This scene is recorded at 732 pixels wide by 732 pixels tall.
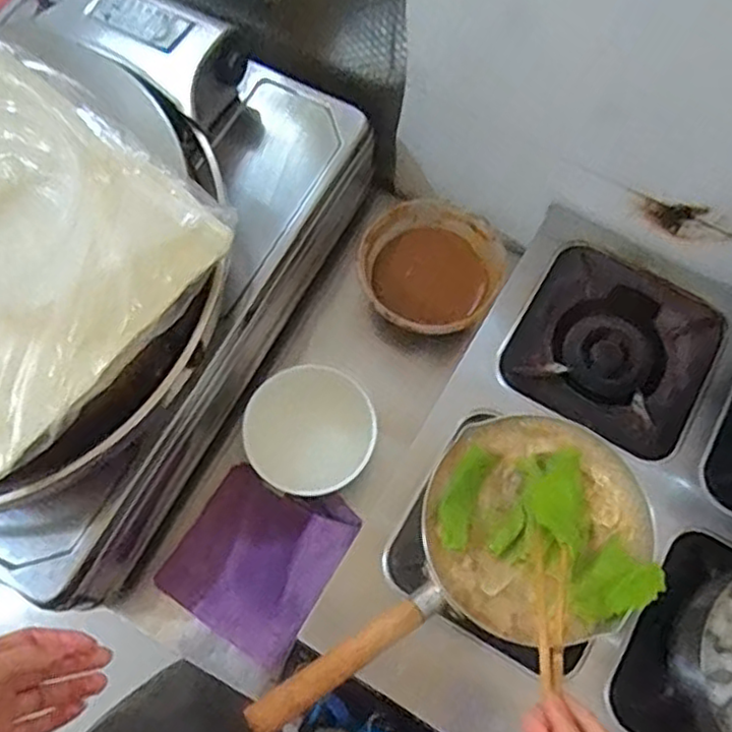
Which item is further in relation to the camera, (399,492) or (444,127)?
(444,127)

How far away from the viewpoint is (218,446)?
0.770 m

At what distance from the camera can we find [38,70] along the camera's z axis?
0.610 m

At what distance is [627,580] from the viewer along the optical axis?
535 millimetres

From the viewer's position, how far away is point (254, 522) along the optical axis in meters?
0.728

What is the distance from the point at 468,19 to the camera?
0.647 m

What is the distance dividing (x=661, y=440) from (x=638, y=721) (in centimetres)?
24.6

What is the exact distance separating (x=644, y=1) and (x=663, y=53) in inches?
1.93

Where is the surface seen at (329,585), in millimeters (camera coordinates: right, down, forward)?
(-32, 195, 618)

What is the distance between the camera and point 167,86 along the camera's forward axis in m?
0.654

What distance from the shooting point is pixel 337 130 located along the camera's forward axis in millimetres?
737

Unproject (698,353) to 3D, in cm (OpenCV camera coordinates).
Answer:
(33.1, -1.3, 69.1)

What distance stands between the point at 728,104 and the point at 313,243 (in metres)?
0.415

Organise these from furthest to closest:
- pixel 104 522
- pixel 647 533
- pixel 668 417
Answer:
pixel 668 417
pixel 104 522
pixel 647 533

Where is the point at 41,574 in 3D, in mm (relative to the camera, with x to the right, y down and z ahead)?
(-273, 175, 585)

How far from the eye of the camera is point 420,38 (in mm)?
662

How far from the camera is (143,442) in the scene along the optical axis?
619mm

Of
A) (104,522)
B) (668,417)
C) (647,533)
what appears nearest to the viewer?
(647,533)

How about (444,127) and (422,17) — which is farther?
(444,127)

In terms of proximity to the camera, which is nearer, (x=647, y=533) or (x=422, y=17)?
(x=647, y=533)

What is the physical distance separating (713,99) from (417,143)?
28.6 cm

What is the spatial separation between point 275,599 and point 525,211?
1.600 ft

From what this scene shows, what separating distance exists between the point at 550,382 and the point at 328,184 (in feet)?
0.991
